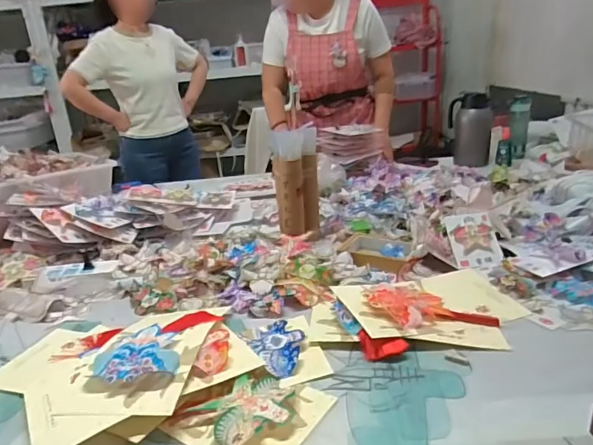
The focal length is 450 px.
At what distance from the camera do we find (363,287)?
2.872 feet

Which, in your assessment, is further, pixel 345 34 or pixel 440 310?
pixel 345 34

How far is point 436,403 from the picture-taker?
24.66 inches

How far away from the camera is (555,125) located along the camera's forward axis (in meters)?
1.96

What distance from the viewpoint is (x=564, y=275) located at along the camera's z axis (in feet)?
2.94

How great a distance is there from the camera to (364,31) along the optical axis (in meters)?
1.78

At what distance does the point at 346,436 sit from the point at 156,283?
1.862ft

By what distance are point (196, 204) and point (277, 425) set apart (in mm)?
860

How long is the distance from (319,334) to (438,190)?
0.72 metres

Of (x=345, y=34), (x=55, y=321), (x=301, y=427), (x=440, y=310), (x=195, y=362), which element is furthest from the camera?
(x=345, y=34)

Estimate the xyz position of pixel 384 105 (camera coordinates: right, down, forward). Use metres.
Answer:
(0.363, -0.483, 1.869)

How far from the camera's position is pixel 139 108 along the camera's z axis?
6.323 feet

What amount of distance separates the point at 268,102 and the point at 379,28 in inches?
20.64

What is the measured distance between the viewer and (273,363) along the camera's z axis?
0.71 metres

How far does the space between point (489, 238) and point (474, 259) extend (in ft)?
0.24

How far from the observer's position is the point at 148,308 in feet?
3.01

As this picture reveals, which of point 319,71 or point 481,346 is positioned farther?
point 319,71

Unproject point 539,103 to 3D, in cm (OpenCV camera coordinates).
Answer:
(130.5, -64.0, 245.7)

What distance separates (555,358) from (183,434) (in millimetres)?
557

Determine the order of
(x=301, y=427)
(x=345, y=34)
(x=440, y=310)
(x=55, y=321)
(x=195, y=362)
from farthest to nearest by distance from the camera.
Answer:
(x=345, y=34), (x=55, y=321), (x=440, y=310), (x=195, y=362), (x=301, y=427)

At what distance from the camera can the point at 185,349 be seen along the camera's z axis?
68.4 cm

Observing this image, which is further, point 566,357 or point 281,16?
point 281,16

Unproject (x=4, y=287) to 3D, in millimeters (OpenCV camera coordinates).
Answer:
(-689, 153, 1034)
